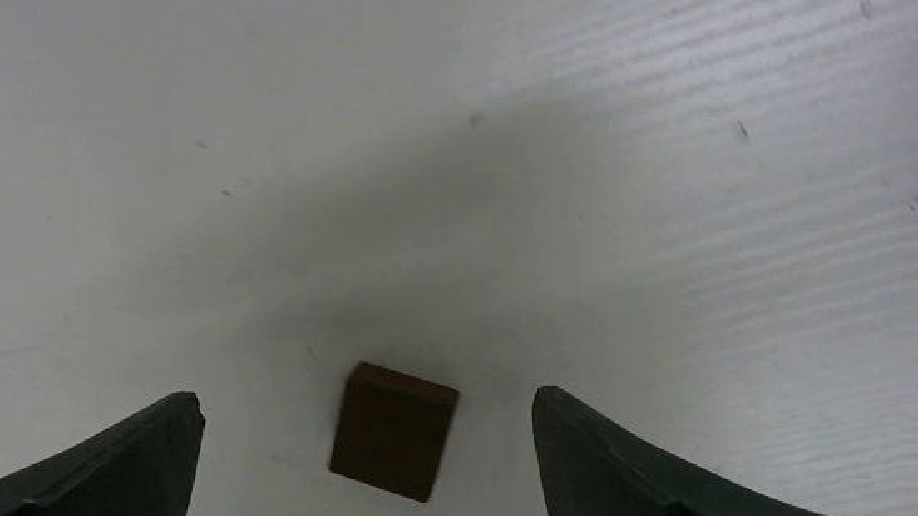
jaw tip to the dark reddish-brown cube at <394, 420> distance (inches): 1
